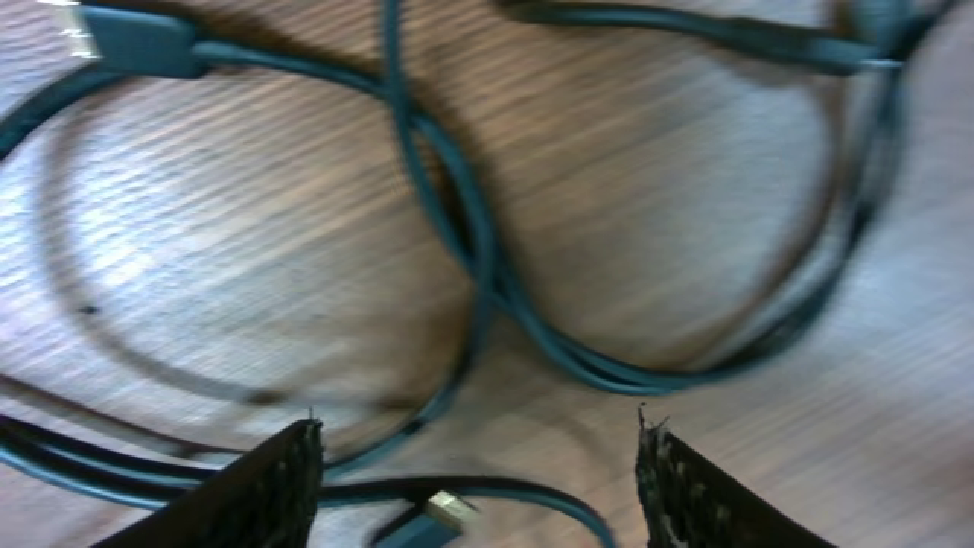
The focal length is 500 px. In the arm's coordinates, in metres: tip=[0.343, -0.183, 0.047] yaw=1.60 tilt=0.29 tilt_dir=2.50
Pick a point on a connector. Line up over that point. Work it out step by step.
Connector: pixel (140, 40)
Where the gripper would land: (449, 342)
Gap right in the picture ~ -0.068 m
Gap up in the picture ~ 0.079 m
Picture right, in the arm's axes = (cos(yaw), sin(yaw)) = (cos(1.60), sin(1.60)) = (-0.029, 1.000)
Picture up, in the arm's axes = (-sin(yaw), cos(yaw)) = (-1.000, -0.029)
Move = gap right * picture right + gap up * picture up = -0.068 * (-0.029, 1.000) + 0.079 * (-1.000, -0.029) = (-0.077, -0.070) m
New position = tip + move = (0.343, -0.183) + (-0.077, -0.070) = (0.266, -0.253) m
Length of the move = sqrt((-0.077)**2 + (-0.070)**2) = 0.104 m
Lined up before the move (within 0.02 m)? 0.104 >= 0.02, so no
